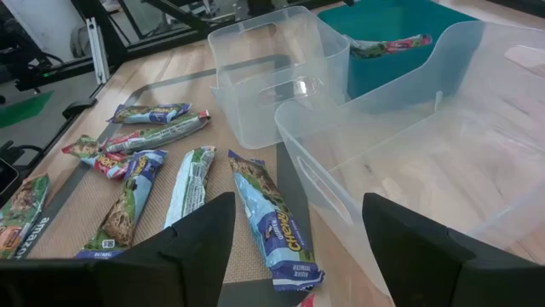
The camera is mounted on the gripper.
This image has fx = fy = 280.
the blue bar horizontal offset from tool tip: Left by 1 cm.
the tray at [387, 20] lateral position vs fingertips: Right by 16 cm.
fingers-to-tray vertical offset, tool frame: Up by 10 cm.
the blue bar forward distance from tips along the gripper's pointing direction: 7 cm.
